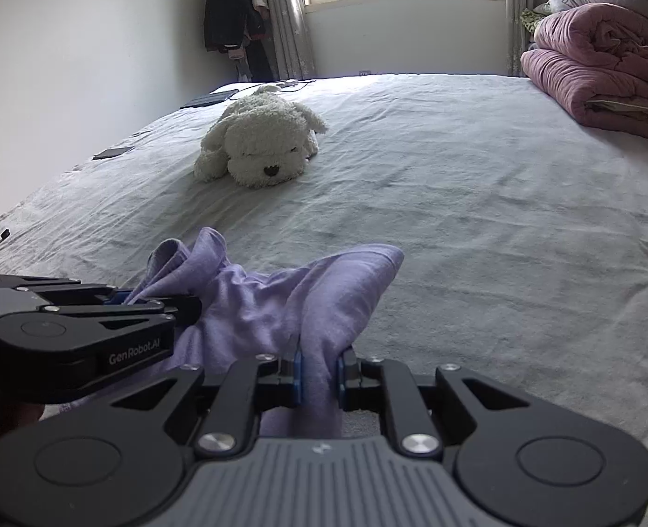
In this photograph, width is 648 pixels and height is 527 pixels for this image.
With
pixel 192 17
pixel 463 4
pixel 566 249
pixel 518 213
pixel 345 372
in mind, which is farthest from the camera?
pixel 192 17

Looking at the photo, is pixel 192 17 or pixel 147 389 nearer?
pixel 147 389

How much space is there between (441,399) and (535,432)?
3.0 centimetres

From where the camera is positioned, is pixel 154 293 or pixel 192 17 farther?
pixel 192 17

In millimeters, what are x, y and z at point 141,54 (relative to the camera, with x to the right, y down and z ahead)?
(-1126, -1292, 1652)

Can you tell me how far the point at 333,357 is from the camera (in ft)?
0.386

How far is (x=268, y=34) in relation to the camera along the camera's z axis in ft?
6.899

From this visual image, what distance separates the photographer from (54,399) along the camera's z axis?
0.074 m

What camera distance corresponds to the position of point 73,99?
136.5 cm

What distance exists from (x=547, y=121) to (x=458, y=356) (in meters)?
0.652

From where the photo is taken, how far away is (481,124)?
0.597 meters

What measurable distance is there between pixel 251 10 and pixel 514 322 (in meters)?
2.526

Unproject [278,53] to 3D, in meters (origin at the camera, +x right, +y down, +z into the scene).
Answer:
(-0.324, -1.528, 2.191)

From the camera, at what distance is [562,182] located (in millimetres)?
376

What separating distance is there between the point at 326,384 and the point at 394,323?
0.147 meters

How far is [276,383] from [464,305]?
0.195m

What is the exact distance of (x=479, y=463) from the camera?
0.049m

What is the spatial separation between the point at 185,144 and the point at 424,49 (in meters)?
1.885

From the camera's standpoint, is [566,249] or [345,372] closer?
[345,372]

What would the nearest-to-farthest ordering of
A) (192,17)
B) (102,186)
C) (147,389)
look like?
(147,389), (102,186), (192,17)

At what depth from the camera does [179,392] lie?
73 mm

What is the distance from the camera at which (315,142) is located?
1.830 ft

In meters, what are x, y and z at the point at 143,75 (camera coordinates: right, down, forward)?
(-1.118, -1.164, 1.720)
